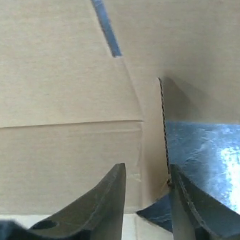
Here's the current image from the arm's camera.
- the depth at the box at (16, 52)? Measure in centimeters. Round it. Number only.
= 13
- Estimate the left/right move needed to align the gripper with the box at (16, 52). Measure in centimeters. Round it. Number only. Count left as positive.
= 6
